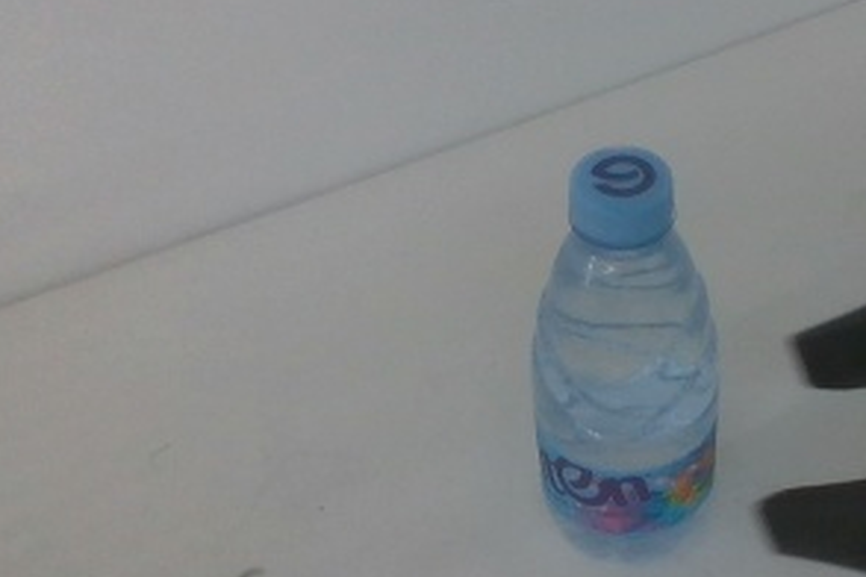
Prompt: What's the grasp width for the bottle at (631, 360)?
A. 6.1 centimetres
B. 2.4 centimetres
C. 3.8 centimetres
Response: A. 6.1 centimetres

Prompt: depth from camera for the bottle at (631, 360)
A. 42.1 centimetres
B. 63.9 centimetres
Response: A. 42.1 centimetres

